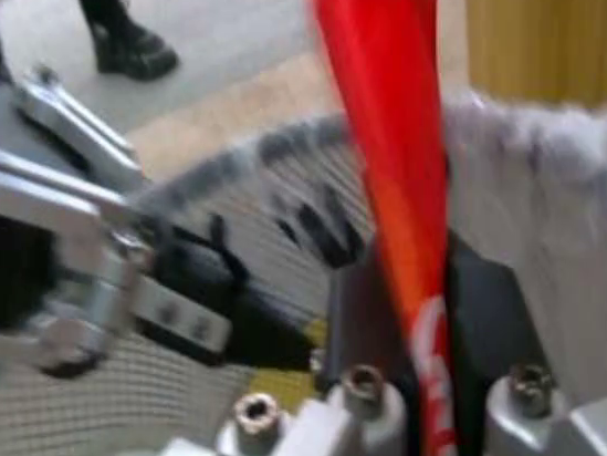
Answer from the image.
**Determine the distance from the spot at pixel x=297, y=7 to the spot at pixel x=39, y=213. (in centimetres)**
They're about 132.2 cm apart.

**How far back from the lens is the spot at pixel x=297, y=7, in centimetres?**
That's 140.0 cm.

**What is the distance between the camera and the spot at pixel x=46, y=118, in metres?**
0.181 m or so.

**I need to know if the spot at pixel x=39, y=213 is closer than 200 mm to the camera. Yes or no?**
Yes.

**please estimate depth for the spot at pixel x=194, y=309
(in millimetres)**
It's 172 mm away.

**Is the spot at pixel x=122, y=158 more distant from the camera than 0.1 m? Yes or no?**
Yes.

